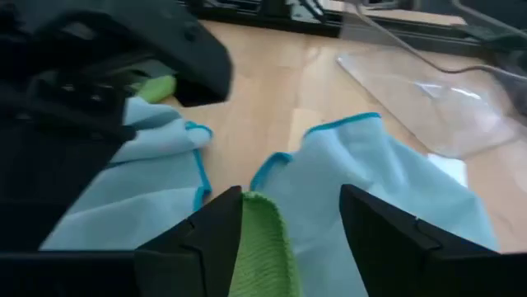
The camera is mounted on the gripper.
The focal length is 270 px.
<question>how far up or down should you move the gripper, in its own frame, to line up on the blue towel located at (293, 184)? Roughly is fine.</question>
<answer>42 mm down.</answer>
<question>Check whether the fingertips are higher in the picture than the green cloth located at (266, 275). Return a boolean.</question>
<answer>True.</answer>
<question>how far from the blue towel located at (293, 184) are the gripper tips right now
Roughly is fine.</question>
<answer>~101 mm.</answer>
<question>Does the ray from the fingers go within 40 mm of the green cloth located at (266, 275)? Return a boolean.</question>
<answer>False</answer>
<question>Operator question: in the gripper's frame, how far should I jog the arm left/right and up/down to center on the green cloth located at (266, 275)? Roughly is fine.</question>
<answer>10 mm left, 87 mm down.</answer>
